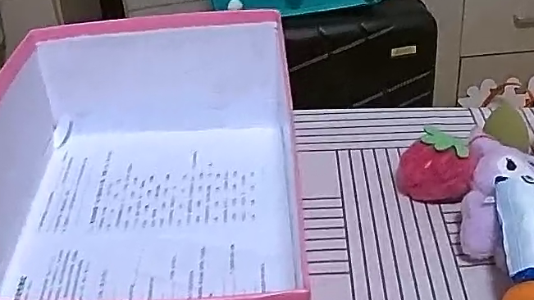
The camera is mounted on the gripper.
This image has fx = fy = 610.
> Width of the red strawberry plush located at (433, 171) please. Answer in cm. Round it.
Approximately 5 centimeters.
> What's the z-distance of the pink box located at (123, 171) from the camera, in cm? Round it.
Somewhere near 47 centimeters.
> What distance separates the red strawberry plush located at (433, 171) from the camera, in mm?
423 millimeters or so.
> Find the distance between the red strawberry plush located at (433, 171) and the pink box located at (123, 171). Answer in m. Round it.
Somewhere around 0.24 meters.
